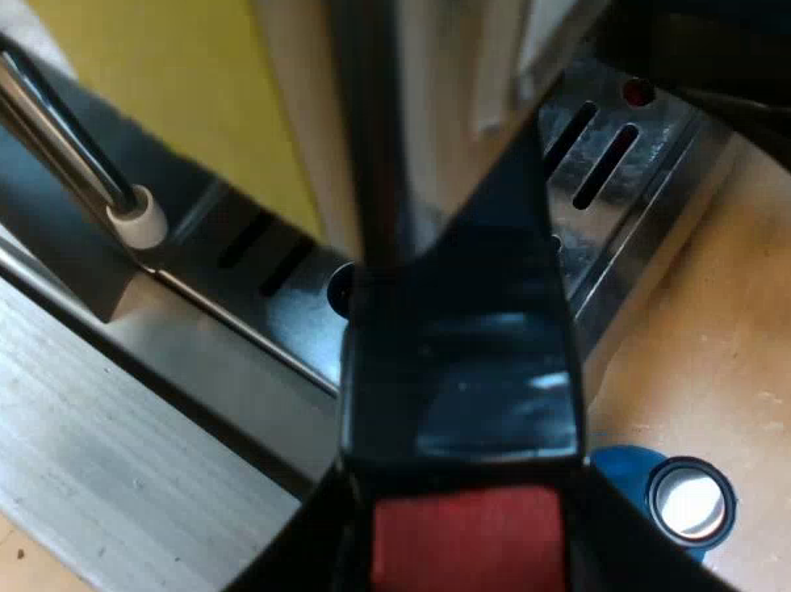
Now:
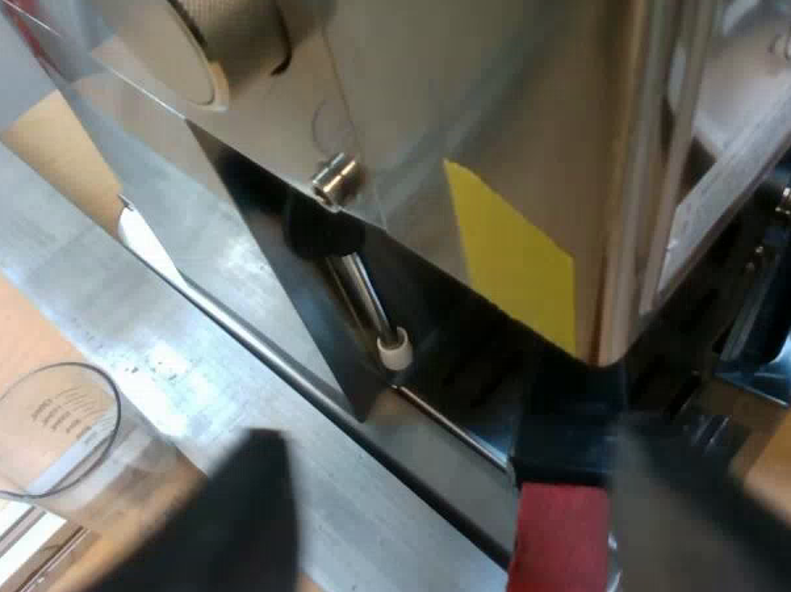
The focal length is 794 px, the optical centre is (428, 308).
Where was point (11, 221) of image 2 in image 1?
out of view
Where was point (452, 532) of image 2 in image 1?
[239, 464]
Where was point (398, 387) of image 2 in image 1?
[157, 272]
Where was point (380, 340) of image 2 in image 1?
[109, 207]
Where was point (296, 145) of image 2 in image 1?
out of view
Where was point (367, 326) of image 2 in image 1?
[83, 185]
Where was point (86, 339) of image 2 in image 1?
out of view
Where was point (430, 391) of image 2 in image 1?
[203, 276]
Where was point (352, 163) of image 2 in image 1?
out of view
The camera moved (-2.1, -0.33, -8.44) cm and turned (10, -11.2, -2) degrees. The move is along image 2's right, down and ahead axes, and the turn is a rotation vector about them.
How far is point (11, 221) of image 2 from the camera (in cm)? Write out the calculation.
Match in image 1: out of view, so can't triangulate
Depth by eye ≈ 42.3 cm
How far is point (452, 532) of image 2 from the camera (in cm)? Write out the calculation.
Match in image 1: (239, 464)
Lens distortion: small
With the camera's turn undone = (239, 464) rotated by (-10, 11.2, 2) degrees = (385, 604)
Disparity in y = 604 − 532 = 72 px
Pixels from centre = 604 − 308 = 296 px
Depth = (focal length × move down − pixels from centre × move ahead) / disparity = (794 × (-0.33) − 296 × (-8.44)) / 72 = (-262.02 − (-2498.24)) / 72 = 2236.22 / 72 = 31.1 cm
